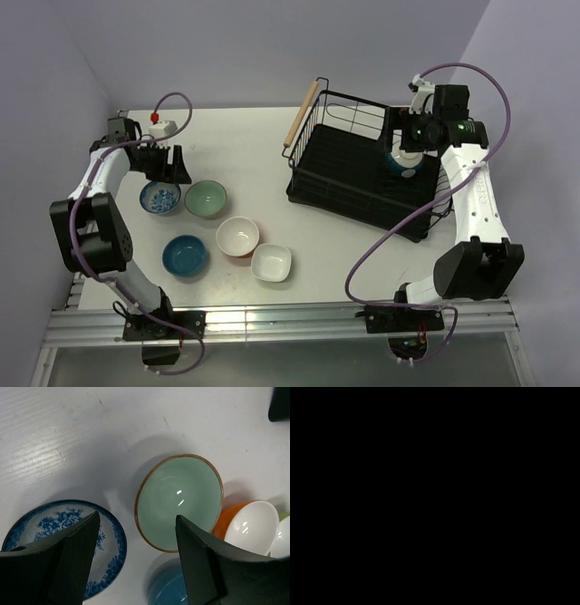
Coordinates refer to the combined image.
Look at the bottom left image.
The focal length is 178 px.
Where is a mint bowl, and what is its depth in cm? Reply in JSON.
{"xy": [179, 501], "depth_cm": 25.9}
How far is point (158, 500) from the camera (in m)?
0.252
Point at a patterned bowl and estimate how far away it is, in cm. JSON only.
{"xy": [59, 521], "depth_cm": 19.8}
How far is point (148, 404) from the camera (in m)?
0.228
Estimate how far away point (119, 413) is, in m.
0.219
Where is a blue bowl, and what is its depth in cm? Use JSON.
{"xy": [170, 592], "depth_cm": 25.7}
